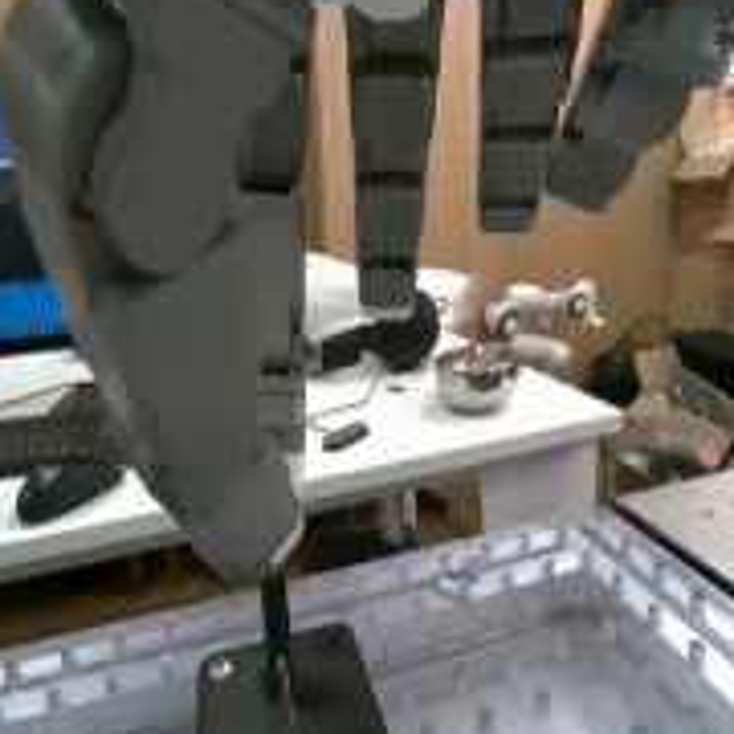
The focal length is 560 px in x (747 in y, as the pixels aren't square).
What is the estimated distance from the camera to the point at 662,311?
2.964 meters

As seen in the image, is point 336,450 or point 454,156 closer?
point 336,450

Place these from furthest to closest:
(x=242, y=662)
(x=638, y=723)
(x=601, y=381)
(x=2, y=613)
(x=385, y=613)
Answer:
1. (x=601, y=381)
2. (x=2, y=613)
3. (x=385, y=613)
4. (x=242, y=662)
5. (x=638, y=723)

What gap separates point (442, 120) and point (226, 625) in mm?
2354

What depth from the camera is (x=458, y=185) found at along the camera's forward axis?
2477mm

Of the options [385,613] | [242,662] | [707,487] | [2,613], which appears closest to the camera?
[242,662]

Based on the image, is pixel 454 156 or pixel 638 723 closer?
pixel 638 723

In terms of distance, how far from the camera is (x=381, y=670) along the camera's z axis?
0.243 m

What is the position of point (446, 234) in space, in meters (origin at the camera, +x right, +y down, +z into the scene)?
(0.349, -0.437, 2.486)

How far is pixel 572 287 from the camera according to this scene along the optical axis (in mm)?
2801

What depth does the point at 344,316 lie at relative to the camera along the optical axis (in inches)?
40.22

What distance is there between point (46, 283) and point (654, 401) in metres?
2.154

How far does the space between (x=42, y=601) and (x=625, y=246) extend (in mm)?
2811

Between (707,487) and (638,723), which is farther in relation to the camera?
(707,487)

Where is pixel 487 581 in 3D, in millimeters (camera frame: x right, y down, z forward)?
(64, 86, 294)

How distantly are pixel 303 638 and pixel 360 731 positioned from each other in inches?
2.23

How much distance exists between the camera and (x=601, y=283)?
112.55 inches

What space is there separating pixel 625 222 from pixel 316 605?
2.960 metres

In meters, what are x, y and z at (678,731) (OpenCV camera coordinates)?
(0.116, 0.102, 0.202)

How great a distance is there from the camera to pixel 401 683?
23.6 cm

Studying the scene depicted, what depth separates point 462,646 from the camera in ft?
0.828

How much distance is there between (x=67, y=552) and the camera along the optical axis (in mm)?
538

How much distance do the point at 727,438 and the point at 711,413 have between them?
28.5 centimetres
